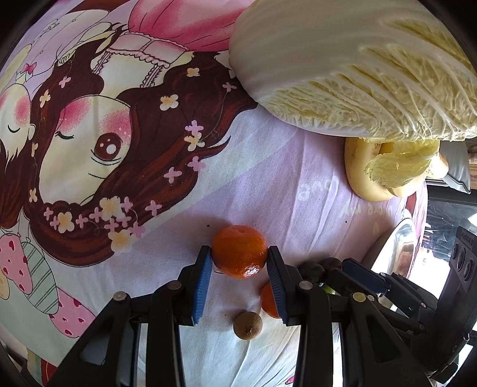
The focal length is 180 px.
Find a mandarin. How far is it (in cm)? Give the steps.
Position in the image: (239, 251)
Edge pixels: (211, 251), (267, 251)
Span in pixels = 267 − 211 = 56 px
True span ≈ 3.8 cm
Depth = focal length × true span / span in pixels = 180 × 3.8 / 56 = 12.2 cm
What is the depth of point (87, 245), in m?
0.116
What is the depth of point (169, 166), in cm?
13.8
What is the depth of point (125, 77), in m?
0.109
